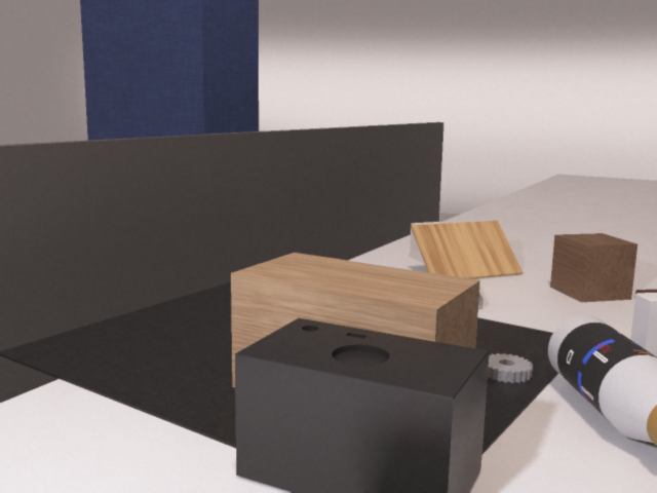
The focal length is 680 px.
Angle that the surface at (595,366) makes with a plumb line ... 30°
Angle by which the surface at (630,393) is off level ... 63°
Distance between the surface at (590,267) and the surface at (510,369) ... 232 mm
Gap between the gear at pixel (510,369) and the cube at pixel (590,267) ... 198 mm
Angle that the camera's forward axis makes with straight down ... 78°
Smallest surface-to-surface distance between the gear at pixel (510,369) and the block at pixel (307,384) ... 118 mm
